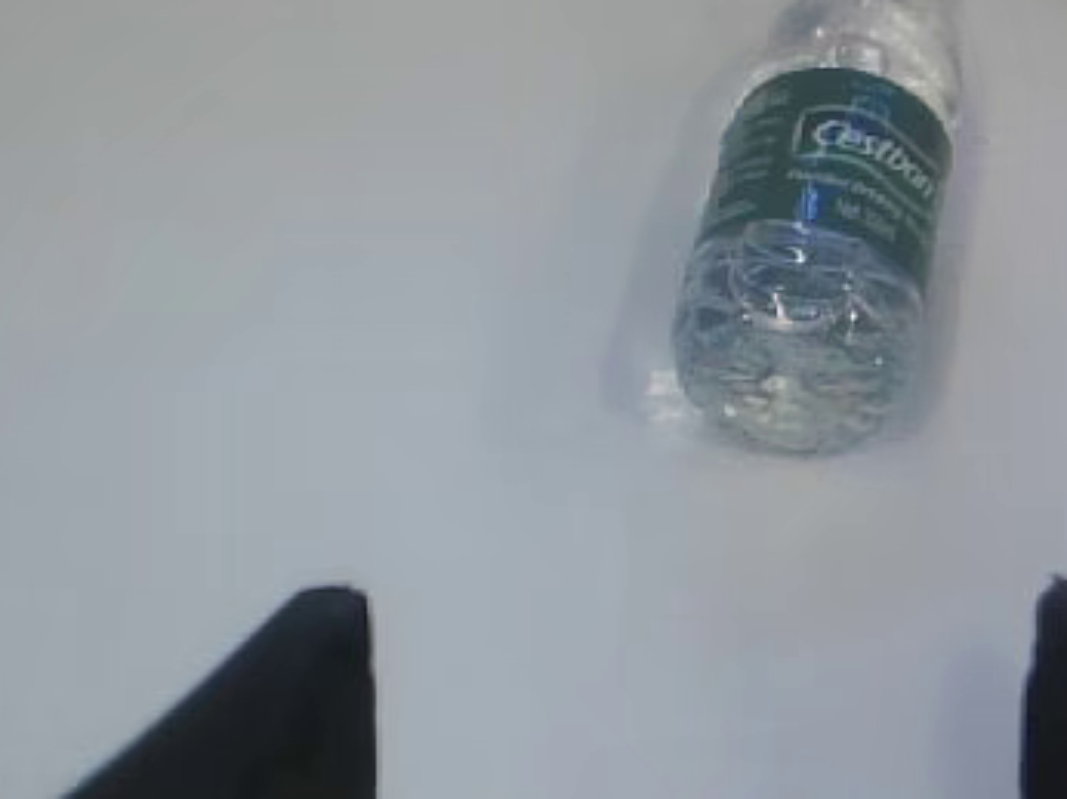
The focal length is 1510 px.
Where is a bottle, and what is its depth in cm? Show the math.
Location: (809, 263)
Opposite edges: (721, 151), (942, 195)
Size in the image = √((942 - 721)² + (195 - 151)²) = 225 px
True size ≈ 5.7 cm
Depth = focal length × true size / size in the image = 1510 × 5.7 / 225 = 38.3 cm
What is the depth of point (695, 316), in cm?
36.0
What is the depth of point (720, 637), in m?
0.359
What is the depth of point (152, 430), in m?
0.404
